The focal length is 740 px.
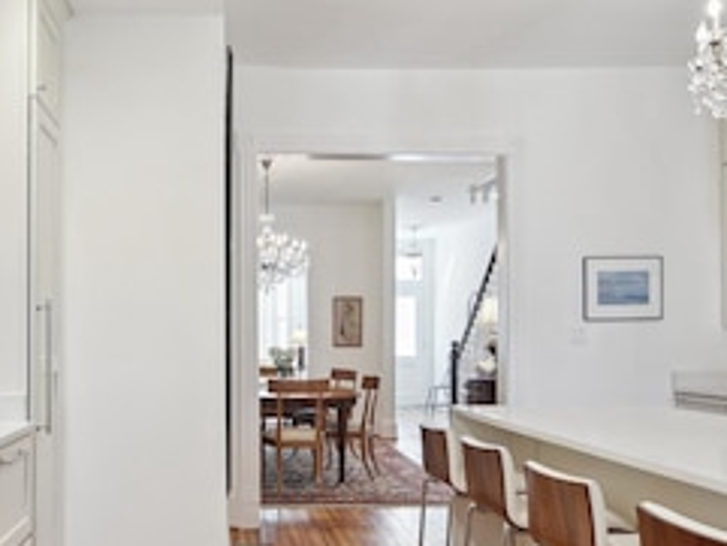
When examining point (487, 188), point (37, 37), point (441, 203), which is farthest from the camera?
point (441, 203)

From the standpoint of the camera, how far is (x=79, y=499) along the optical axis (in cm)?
298

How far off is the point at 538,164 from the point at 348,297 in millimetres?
4922

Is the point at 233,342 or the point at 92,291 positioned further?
the point at 233,342

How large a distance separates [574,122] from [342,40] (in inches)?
67.0

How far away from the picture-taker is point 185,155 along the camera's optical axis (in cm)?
320

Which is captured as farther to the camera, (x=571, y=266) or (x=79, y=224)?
(x=571, y=266)

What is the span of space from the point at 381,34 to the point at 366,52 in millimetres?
279

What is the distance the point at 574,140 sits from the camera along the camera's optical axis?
5.23 m

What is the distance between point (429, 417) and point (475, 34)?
719 cm

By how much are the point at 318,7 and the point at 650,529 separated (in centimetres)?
313

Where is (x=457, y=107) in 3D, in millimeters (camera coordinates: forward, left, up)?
(5097, -533, 1053)

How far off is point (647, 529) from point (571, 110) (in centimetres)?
396

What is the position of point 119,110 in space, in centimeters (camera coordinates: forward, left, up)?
(316, 109, 71)

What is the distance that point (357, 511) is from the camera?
5.14 metres

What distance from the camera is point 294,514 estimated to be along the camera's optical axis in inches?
198

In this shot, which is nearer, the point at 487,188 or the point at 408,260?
the point at 487,188

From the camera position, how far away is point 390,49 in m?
4.66

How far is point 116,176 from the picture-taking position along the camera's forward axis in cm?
313

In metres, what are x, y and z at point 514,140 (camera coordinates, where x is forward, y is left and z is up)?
(5.14, -0.90, 0.83)

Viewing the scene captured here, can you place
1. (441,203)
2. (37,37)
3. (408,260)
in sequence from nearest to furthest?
(37,37)
(441,203)
(408,260)

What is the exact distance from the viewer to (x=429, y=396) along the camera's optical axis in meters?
11.8

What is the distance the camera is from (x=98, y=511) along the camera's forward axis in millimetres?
2989
